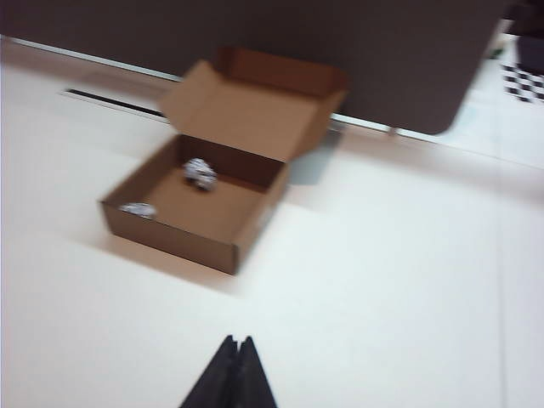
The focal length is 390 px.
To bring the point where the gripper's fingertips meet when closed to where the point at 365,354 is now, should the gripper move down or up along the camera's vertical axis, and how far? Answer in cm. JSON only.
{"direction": "down", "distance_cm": 13.5}

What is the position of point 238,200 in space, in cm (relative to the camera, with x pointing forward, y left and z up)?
(61.1, 6.1, 0.4)

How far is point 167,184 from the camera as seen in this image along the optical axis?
0.63 m

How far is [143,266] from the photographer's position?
20.13 inches

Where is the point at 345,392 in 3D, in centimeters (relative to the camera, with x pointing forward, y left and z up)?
(40.9, -7.2, -20.0)

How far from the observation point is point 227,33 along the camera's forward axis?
75.0 cm

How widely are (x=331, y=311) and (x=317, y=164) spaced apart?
294 mm

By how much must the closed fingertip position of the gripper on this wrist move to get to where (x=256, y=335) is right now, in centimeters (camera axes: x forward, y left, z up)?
(35.4, 1.5, -11.7)

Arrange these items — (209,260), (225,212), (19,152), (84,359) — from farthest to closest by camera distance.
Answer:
(19,152)
(225,212)
(209,260)
(84,359)

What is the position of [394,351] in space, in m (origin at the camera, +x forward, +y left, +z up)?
(0.445, -0.135, -0.171)

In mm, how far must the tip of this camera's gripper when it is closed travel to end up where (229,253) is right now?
386

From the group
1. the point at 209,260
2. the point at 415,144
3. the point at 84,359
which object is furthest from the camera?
the point at 415,144

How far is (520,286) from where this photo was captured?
20.57 inches

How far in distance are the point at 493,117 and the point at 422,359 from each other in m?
0.62

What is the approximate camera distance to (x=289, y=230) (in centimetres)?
57.2

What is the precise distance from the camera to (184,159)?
66.7 cm

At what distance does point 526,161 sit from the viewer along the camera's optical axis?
732 mm

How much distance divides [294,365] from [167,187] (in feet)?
1.13

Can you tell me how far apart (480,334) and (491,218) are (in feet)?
0.72

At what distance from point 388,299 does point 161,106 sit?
45.7 centimetres

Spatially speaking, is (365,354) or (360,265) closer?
(365,354)

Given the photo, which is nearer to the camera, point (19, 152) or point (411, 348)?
point (411, 348)

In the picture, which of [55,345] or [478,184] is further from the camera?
[478,184]

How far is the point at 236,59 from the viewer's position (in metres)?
0.74

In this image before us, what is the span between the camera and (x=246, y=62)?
2.420 ft

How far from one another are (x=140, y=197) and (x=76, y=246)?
11.3 cm

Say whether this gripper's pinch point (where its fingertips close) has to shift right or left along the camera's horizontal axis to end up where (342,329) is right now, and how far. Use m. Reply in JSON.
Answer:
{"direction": "right", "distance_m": 0.087}
